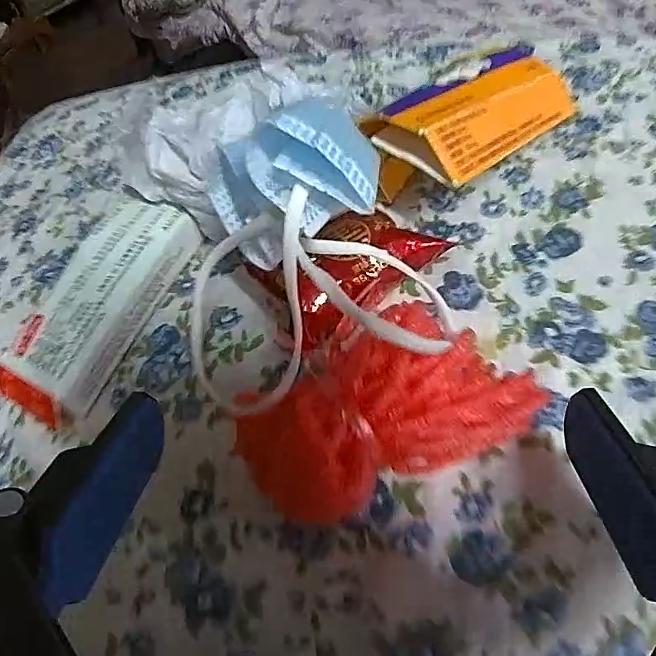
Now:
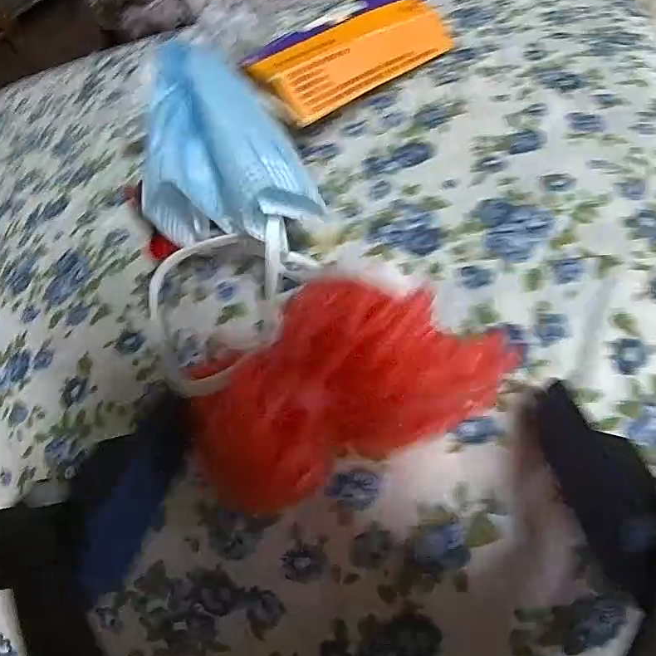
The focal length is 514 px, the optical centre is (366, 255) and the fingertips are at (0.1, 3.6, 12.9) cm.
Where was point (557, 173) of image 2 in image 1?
out of view
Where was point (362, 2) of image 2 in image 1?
[489, 59]
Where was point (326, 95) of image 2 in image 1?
[467, 160]
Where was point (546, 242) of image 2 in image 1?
out of view
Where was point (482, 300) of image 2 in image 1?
[651, 412]
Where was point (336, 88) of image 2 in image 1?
[475, 152]
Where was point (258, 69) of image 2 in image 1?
[399, 122]
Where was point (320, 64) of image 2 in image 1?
[460, 123]
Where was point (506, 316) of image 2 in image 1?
out of view
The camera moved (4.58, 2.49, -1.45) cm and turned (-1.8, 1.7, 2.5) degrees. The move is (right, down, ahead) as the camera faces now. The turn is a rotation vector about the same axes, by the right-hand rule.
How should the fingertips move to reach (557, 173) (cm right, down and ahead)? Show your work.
In image 1: out of view, so can't triangulate
Depth ~ 16.8 cm
Right of the camera ~ 6.6 cm
Down from the camera ~ -2.8 cm
From the fingertips = (right, down, depth) - fingertips = (6.6, -2.8, 16.8) - (0.1, 3.6, 12.9) = (6.5, -6.4, 3.9) cm
Between the fingers? no
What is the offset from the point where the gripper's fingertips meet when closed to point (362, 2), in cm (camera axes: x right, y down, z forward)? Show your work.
In image 1: (489, 59)
Lens distortion: too large to triangulate
Depth ~ 21.4 cm
Right of the camera ~ -0.2 cm
Down from the camera ~ -11.5 cm
From the fingertips = (right, down, depth) - fingertips = (-0.2, -11.5, 21.4) - (0.1, 3.6, 12.9) = (-0.3, -15.1, 8.5) cm
Between the fingers? no
